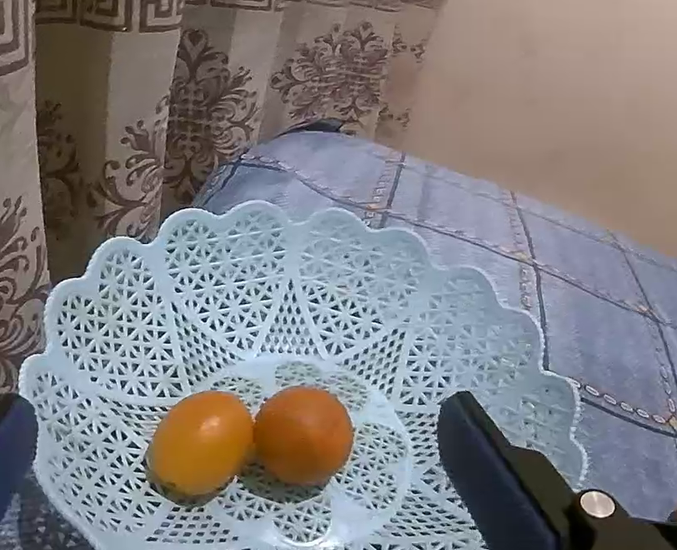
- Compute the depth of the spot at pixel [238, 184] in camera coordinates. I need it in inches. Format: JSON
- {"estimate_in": 14.8}
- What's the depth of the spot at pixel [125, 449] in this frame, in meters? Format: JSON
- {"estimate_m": 0.174}
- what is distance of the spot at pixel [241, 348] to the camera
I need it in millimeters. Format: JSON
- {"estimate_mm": 249}
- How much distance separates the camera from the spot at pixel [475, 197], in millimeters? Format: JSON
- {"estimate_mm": 486}
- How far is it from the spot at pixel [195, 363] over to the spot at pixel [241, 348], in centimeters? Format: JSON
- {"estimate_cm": 2.7}
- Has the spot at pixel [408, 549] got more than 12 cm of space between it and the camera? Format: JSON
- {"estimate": true}
